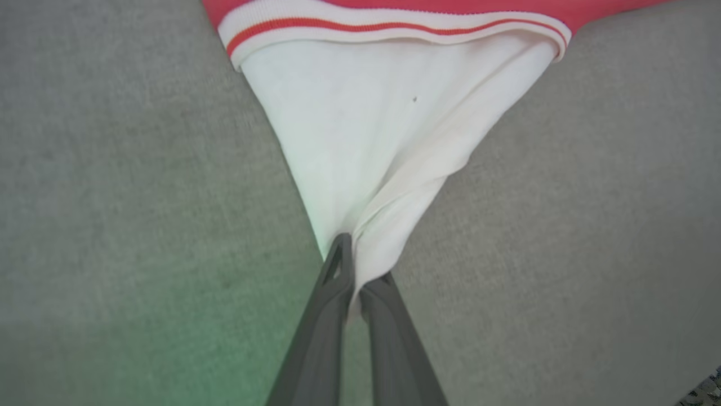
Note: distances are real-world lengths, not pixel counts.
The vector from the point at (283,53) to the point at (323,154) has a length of 42 mm.
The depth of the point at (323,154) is 104 mm.
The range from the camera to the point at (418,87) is 112 mm.
